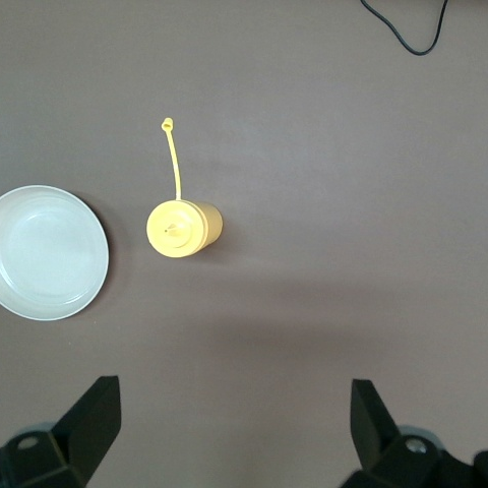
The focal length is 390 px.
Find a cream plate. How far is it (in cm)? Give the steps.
Position in the image: (40, 248)
Endpoints: (41, 186), (41, 319)
Size in pixels = 319 − 186 = 133 px
Actual size ≈ 19.7 cm
Distance from the camera = focal length × actual size ÷ size in pixels = 390 × 19.7 ÷ 133 = 57.8 cm
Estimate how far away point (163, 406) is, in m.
0.61
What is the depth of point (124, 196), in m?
0.58
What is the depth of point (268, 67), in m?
0.56
